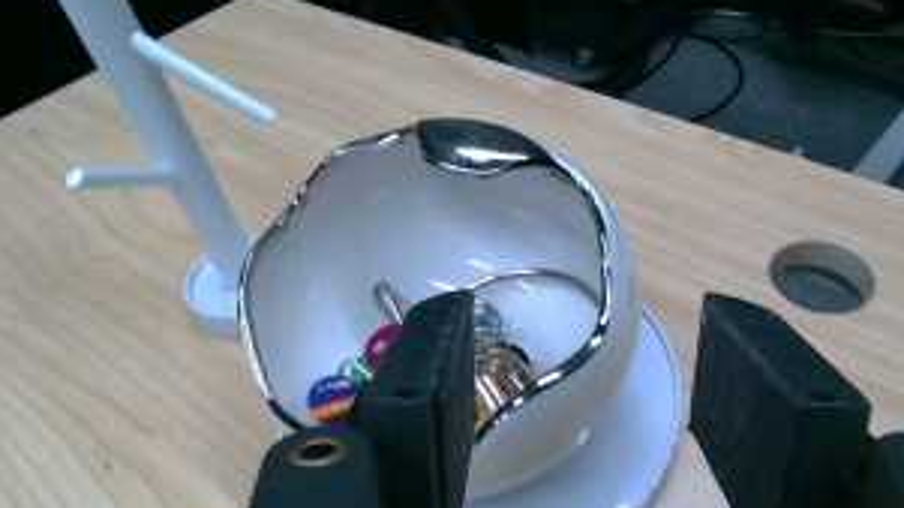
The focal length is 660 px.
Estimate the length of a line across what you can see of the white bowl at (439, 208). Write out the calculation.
Actual span ≈ 13.6 cm
Edge pixels: (268, 229), (627, 366)
Span in pixels = √((627 - 268)² + (366 - 229)²) = 384 px
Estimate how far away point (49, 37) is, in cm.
94.9
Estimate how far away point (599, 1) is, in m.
1.484
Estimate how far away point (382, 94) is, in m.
0.457
